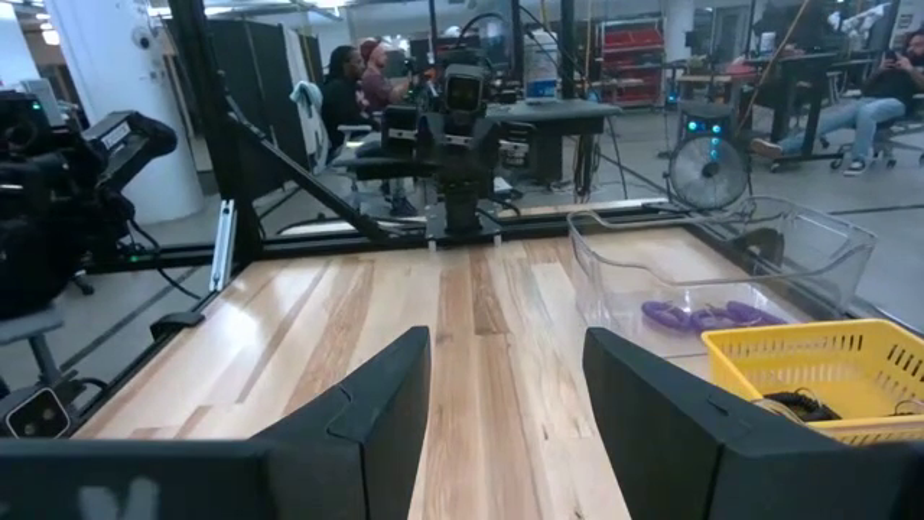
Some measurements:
[request] Is the yellow tray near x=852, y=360 positioned to the left or right of the gripper in this frame?
a. left b. right
[reply] b
[request] What is the forward (approach-axis) distance from the jaw tips to the yellow tray?
a. 78.1 cm b. 23.5 cm c. 142.5 cm d. 42.8 cm
[reply] b
[request] How much higher or lower than the tool line is the yellow tray, as seen by the wrist camera?
a. down by 15.4 cm b. up by 15.4 cm
[reply] a
